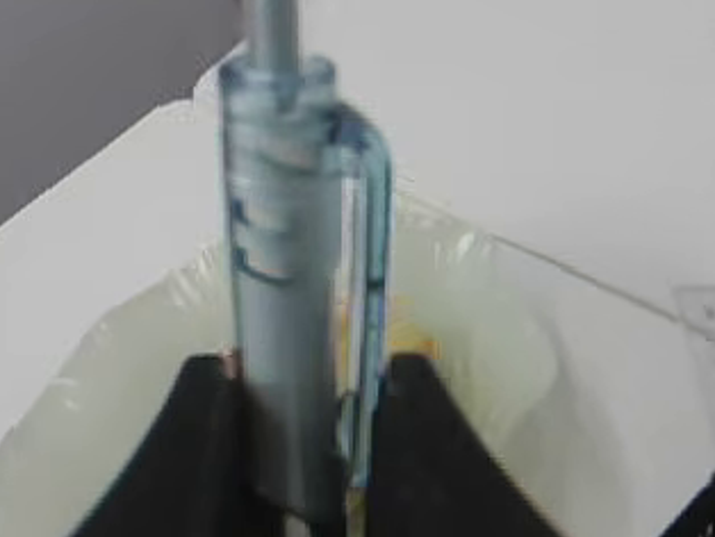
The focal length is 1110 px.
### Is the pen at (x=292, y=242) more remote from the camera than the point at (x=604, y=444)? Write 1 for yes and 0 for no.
0

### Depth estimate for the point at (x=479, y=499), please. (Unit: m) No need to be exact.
0.09 m

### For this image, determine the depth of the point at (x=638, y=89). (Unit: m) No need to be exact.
0.54 m

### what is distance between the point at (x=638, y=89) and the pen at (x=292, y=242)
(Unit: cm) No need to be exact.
47 cm

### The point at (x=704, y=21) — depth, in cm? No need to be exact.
55 cm

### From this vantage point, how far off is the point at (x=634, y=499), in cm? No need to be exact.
38 cm

